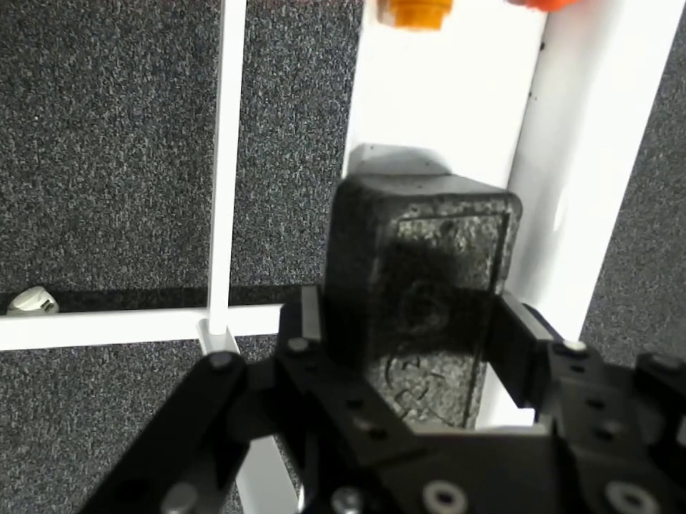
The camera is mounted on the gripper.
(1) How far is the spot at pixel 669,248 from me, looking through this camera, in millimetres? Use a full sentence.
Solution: The distance from the camera to the spot at pixel 669,248 is 1346 millimetres.
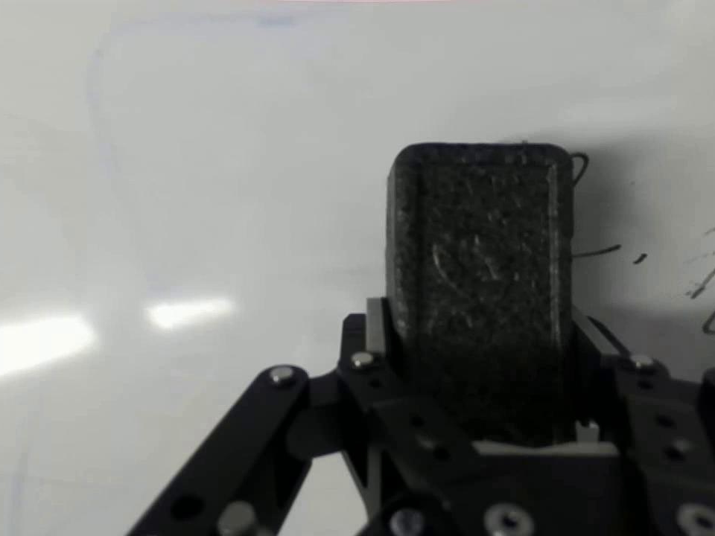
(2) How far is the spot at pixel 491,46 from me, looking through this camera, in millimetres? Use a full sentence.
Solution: The distance from the camera to the spot at pixel 491,46 is 182 millimetres.
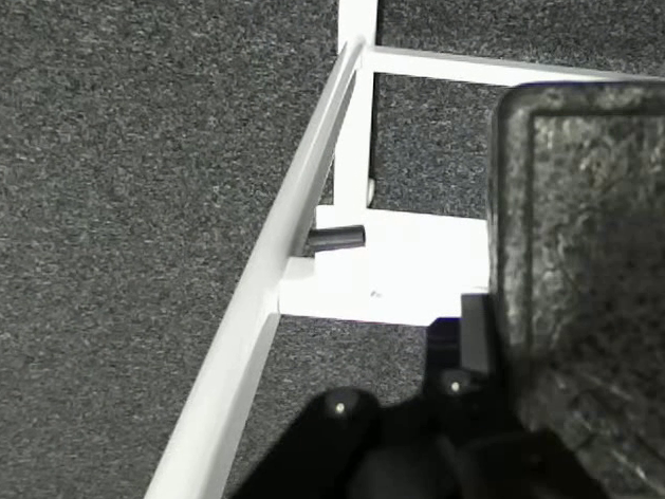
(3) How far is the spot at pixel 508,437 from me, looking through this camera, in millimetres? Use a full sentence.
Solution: The distance from the camera to the spot at pixel 508,437 is 101 millimetres.
